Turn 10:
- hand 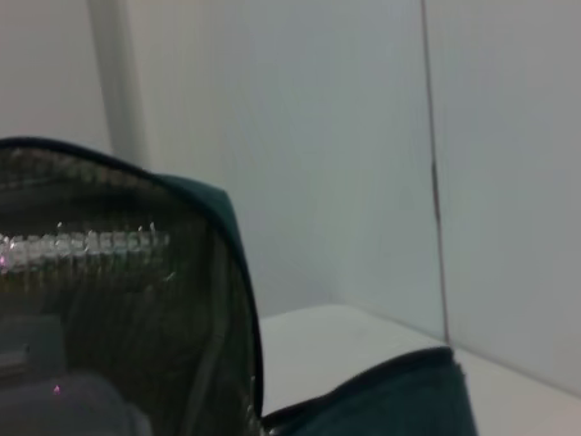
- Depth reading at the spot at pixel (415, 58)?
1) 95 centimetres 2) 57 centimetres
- 2
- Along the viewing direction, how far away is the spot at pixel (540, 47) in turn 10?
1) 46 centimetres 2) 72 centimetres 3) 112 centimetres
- 1
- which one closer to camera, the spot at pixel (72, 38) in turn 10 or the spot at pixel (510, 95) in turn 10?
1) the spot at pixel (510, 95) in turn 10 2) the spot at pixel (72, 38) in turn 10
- 1
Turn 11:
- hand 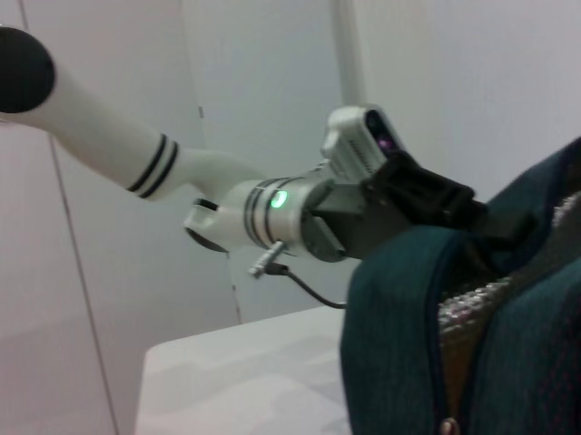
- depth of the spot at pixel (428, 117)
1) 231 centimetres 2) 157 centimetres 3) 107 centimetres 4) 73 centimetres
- 3
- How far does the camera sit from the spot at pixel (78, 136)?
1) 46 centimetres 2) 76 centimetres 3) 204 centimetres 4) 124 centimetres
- 1
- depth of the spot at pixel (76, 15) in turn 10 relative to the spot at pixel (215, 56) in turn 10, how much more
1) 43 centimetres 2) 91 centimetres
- 1
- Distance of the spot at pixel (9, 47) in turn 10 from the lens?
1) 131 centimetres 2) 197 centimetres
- 1
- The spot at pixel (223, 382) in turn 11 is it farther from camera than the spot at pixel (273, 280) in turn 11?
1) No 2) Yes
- 1
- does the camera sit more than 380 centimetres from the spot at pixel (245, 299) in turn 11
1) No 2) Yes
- 1
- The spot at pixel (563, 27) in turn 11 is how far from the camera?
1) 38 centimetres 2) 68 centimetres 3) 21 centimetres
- 2
